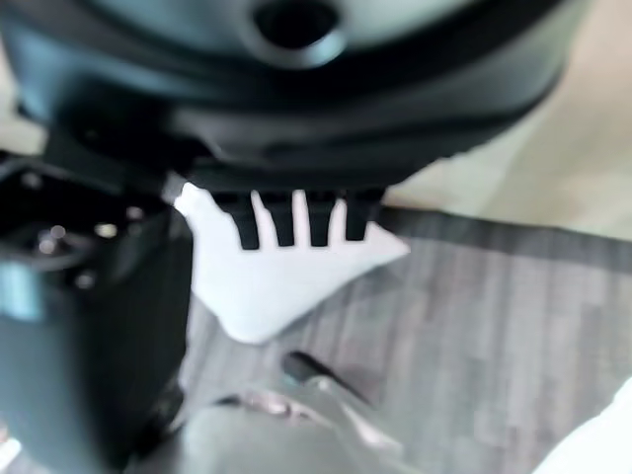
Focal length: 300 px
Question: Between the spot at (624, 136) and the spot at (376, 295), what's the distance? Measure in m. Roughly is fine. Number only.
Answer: 0.40

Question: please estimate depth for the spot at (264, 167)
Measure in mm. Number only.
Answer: 67

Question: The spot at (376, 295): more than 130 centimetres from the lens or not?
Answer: No

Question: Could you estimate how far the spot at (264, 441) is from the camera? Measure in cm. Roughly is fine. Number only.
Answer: 11

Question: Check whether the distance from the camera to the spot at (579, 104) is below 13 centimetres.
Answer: No

